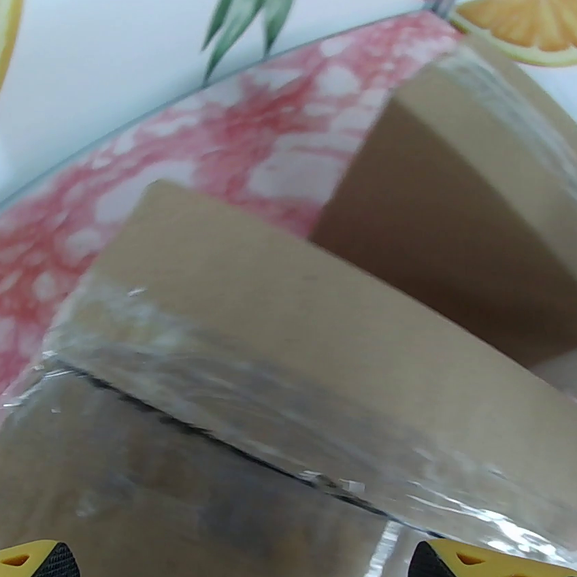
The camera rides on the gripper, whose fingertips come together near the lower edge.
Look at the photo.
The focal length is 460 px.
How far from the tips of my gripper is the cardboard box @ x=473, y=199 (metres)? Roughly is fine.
0.18
